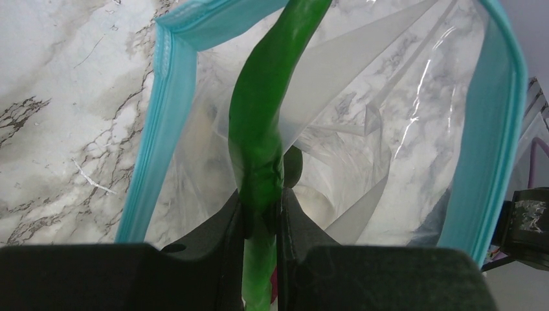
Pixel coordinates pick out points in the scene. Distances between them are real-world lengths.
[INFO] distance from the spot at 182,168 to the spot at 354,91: 221 millimetres
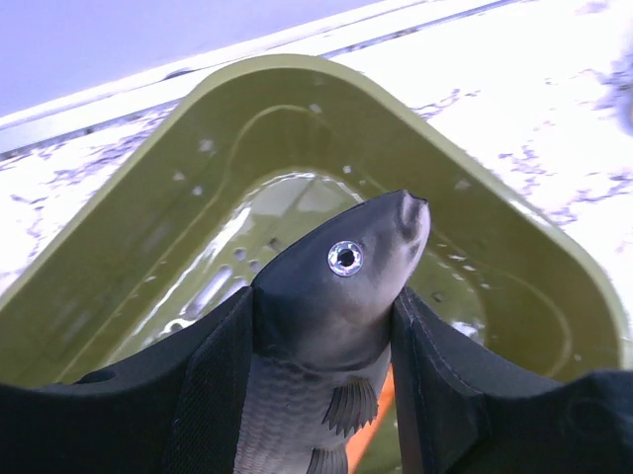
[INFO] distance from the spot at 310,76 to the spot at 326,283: 143 millimetres
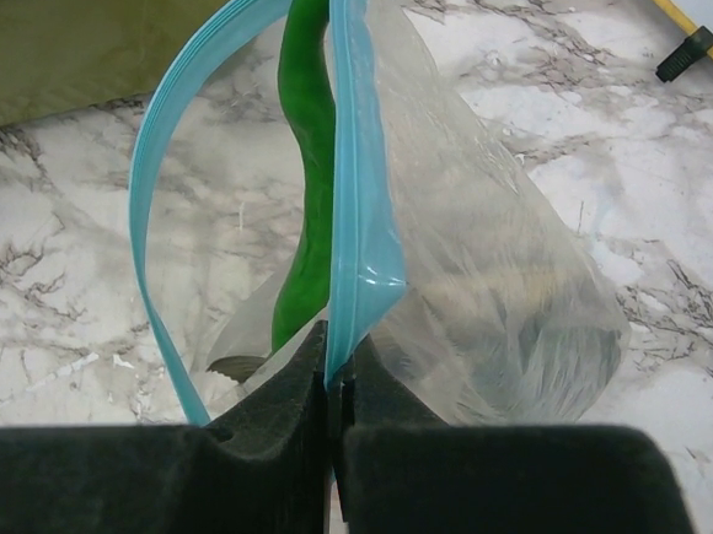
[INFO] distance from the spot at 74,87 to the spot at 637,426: 412 millimetres
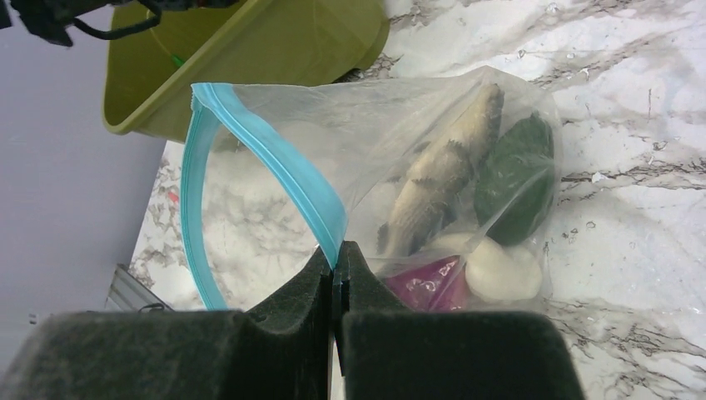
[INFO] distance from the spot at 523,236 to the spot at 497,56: 176 millimetres
